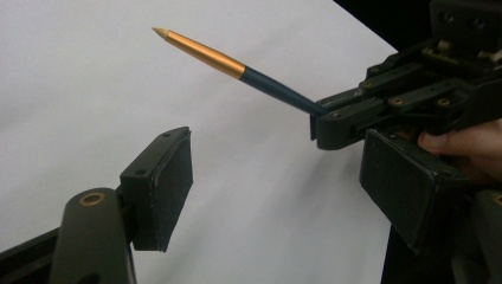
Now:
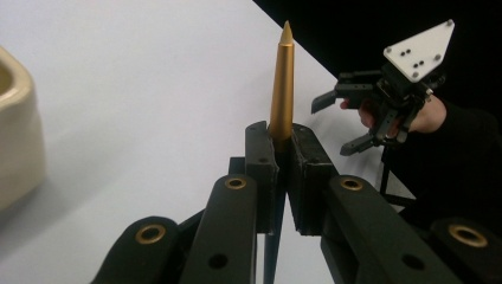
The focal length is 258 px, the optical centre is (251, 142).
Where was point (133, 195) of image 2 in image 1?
[51, 140]
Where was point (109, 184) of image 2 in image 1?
[14, 124]
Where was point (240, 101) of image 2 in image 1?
[223, 32]
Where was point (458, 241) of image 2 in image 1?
on the gripper
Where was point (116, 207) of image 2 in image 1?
[21, 155]
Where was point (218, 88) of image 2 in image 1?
[192, 17]
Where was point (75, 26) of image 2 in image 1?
out of view
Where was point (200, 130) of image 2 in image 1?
[163, 63]
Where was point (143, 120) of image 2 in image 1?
[79, 47]
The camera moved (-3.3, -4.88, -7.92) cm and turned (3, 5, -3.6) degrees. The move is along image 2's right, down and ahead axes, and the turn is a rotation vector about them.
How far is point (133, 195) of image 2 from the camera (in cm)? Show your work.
Match in image 1: (51, 140)
Lens distortion: small
Corrected for the turn = (51, 140) rotated by (-3, -5, 3.6) degrees = (12, 140)
Parallax in x = 12 - 133 = -121 px
Pixels from centre = 12 - 251 = -239 px
Depth = (focal length * move right - pixels from centre * move ahead) / parallax = (258 * (-3.3) - (-239) * (-7.92)) / (-121) = (-851.4 - 1892.88) / (-121) = -2744.28 / (-121) = 22.7 cm
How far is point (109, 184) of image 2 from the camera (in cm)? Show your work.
Match in image 1: (14, 124)
Lens distortion: small
Corrected for the turn = (14, 124) rotated by (-3, -5, 3.6) degrees = (-29, 120)
Parallax in x = -29 - 109 = -138 px
Pixels from centre = -29 - 251 = -280 px
Depth = (focal length * move right - pixels from centre * move ahead) / parallax = (258 * (-3.3) - (-280) * (-7.92)) / (-138) = (-851.4 - 2217.6) / (-138) = -3069 / (-138) = 22.2 cm
